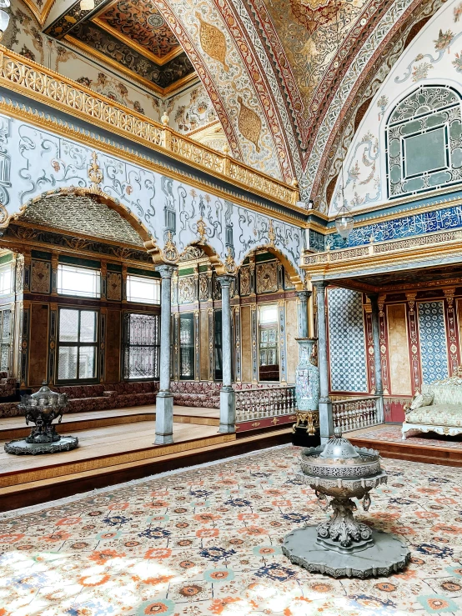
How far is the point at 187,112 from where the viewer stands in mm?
11656

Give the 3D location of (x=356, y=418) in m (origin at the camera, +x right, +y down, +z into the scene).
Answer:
(2.44, 2.15, 8.98)

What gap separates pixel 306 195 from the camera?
10.3 meters

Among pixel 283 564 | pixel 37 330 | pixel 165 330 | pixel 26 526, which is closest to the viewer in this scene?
pixel 283 564

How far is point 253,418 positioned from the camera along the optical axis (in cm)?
853

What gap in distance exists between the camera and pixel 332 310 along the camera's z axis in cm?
1035

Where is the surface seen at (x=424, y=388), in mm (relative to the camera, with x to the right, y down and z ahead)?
(3645, 1511, 8734)

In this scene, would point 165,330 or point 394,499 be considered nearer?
point 394,499

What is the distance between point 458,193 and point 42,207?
790 cm

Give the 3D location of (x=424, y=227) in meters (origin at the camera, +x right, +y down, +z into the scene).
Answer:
(3.83, -1.61, 9.18)

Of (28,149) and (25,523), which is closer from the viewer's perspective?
(25,523)

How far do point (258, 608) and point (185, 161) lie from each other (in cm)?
632

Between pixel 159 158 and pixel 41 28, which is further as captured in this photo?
pixel 41 28

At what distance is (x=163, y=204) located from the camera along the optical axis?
711cm

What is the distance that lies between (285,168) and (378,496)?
7.31m

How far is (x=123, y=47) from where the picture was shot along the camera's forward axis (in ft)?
34.3

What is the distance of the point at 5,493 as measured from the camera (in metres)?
4.81

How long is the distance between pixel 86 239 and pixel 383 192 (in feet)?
22.9

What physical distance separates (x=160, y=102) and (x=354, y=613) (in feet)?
38.9

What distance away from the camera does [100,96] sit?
6.30m

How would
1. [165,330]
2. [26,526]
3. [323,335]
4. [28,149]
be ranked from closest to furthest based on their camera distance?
[26,526] < [28,149] < [165,330] < [323,335]

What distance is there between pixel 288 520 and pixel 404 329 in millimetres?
6030

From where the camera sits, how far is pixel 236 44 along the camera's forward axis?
9.05 m
